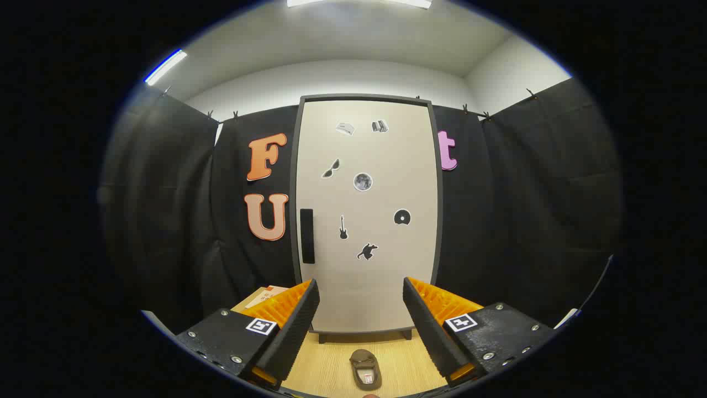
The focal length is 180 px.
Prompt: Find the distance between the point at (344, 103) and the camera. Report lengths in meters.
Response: 0.405 m.

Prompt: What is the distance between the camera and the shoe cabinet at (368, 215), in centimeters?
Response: 41.6 cm.

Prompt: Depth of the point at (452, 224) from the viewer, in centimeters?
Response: 105.9 cm.

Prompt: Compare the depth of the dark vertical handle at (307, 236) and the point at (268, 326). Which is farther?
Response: The dark vertical handle at (307, 236).

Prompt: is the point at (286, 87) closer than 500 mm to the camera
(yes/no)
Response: No.

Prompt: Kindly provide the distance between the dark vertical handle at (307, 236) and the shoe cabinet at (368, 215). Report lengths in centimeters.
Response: 15.1 cm.

